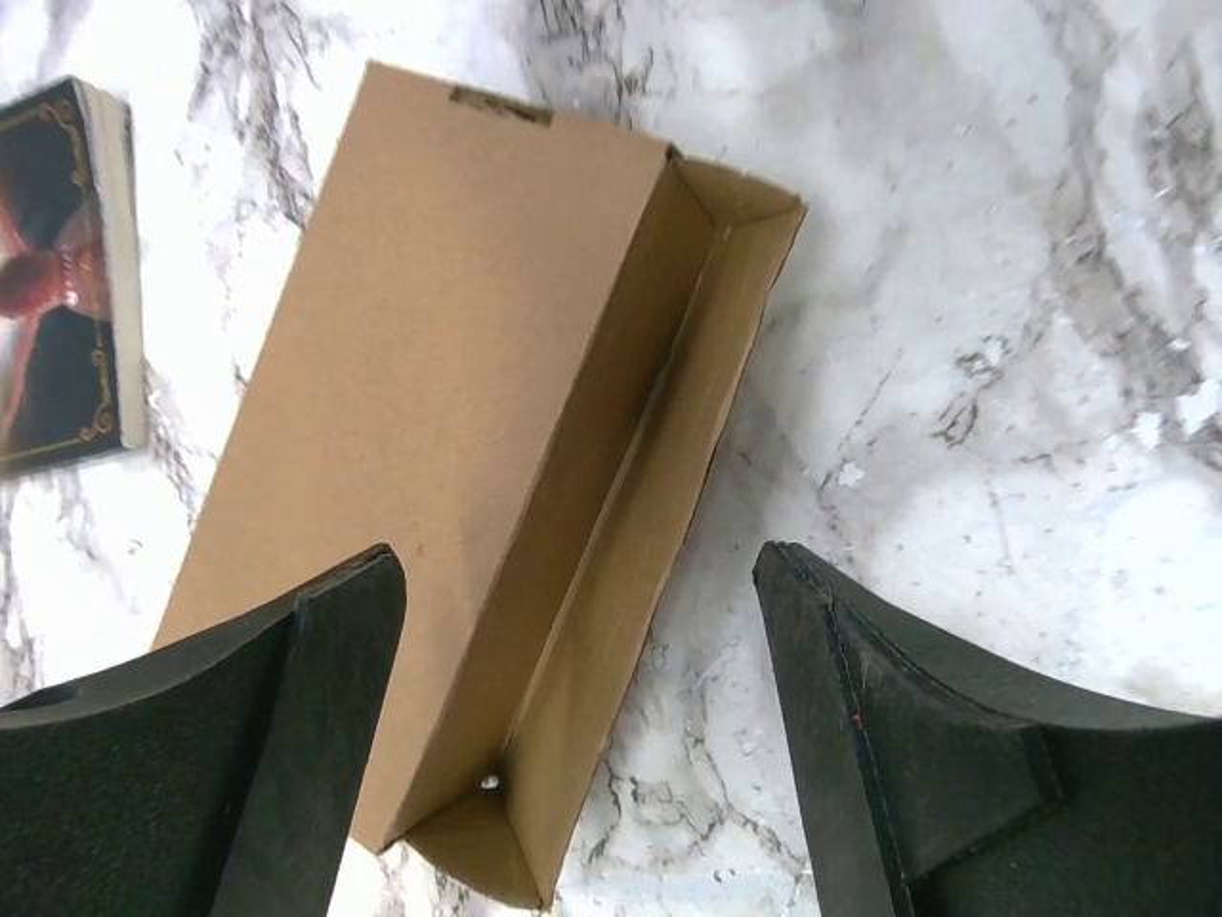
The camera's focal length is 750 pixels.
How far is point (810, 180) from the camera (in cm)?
20.4
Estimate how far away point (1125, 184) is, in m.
0.18
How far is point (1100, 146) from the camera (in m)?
0.18
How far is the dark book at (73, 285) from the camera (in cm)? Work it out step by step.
Real size: about 14.6 cm
Edge pixels: (73, 79), (73, 461)
Size in the image = 461 - 79 = 382 px
Distance = focal length * real size / size in the image = 750 * 14.6 / 382 = 28.7 cm
